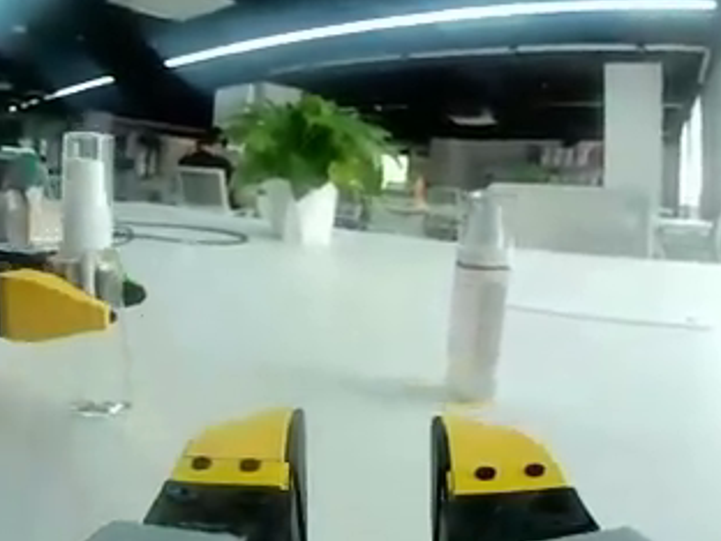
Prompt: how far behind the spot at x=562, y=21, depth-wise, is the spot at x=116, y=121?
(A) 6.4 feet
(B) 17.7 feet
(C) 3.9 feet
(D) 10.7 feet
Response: (C)

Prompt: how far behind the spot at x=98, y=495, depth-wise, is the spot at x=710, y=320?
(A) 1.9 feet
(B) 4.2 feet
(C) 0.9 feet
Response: (C)

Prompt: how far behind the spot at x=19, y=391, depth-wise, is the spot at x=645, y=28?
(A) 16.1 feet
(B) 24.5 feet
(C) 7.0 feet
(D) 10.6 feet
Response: (D)

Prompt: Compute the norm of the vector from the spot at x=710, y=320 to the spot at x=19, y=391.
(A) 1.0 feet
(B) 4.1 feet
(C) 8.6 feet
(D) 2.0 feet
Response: (D)

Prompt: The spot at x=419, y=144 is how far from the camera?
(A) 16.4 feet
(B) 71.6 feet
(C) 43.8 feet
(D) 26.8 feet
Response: (A)

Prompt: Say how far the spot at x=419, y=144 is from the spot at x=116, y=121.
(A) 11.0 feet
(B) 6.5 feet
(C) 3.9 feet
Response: (A)

